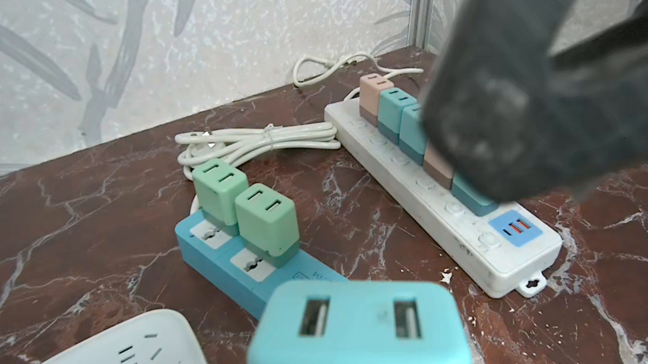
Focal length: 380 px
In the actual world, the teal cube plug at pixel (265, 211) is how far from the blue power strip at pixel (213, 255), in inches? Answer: Roughly 2.6in
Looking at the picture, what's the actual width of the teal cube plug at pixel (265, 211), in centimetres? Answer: Roughly 4.5cm
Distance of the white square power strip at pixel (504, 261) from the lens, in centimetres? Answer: Roughly 29.5cm
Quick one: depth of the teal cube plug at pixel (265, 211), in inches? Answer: Roughly 10.3in
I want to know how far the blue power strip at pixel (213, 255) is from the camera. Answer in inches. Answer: Roughly 11.4in
